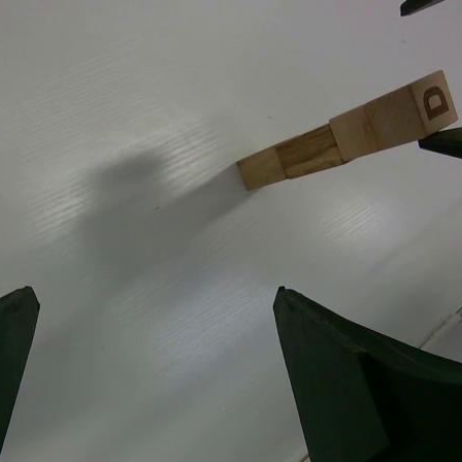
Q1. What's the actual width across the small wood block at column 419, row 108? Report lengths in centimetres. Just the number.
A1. 2.9

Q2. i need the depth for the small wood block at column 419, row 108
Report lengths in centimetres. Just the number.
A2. 21.2

